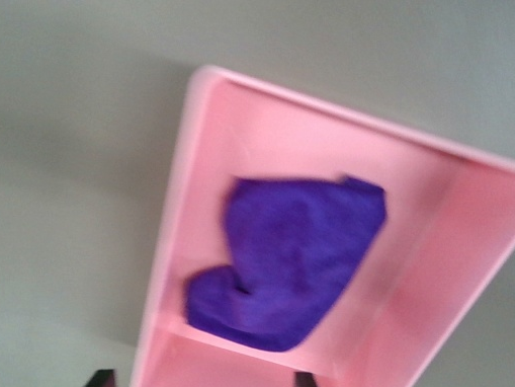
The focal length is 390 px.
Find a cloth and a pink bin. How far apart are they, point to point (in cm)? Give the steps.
Cloth: pixel (287, 263), depth ~ 37.4 cm
Pink bin: pixel (181, 204), depth ~ 29.8 cm
Offset in the image plane ~ 10.3 cm
Depth offset = 37.4 - 29.8 = 7.6 cm
Distance = sqrt(offset in the image plane**2 + depth offset**2) = sqrt(10.3**2 + 7.6**2) = 12.8 cm
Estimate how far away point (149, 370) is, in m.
0.405
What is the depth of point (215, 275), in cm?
41.5
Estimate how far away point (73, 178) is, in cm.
39.3
